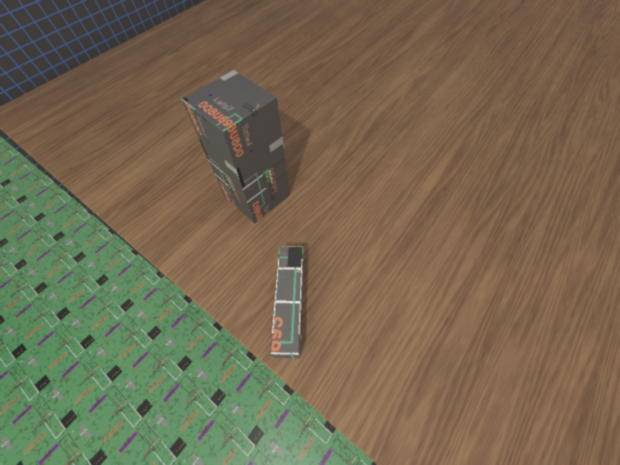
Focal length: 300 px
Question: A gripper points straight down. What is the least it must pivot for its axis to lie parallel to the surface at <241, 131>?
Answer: 0°

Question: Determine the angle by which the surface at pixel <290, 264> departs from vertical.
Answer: 90°

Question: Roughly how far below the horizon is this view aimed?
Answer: 60°

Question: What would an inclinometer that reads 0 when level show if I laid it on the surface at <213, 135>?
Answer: 90°

